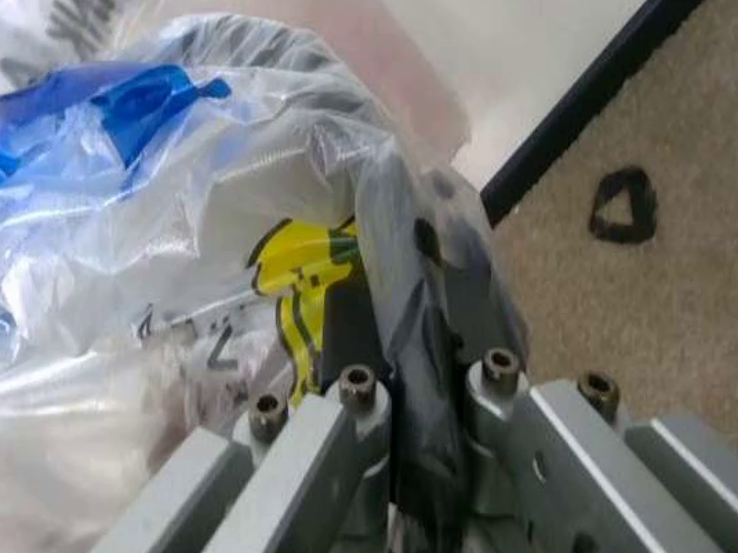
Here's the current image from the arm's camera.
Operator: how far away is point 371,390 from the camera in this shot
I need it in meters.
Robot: Roughly 0.086 meters.
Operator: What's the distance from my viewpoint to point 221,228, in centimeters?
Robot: Somewhere near 12.5 centimeters.
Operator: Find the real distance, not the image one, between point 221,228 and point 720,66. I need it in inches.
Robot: ~19.8 inches
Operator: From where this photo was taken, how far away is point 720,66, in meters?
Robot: 0.434 meters or so.
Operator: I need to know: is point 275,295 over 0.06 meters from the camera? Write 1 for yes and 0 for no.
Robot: 1
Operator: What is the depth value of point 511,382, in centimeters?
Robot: Estimated at 8.9 centimeters.
